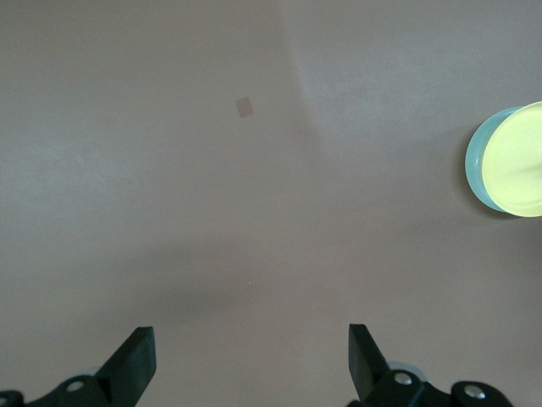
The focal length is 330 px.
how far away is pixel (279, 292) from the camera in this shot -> 23.3 in
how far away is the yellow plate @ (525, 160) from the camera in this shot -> 21.3 in
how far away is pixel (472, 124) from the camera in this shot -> 21.9 in
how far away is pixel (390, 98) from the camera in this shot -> 21.7 in
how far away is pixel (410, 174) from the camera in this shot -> 22.3 in
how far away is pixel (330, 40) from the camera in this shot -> 21.2 in
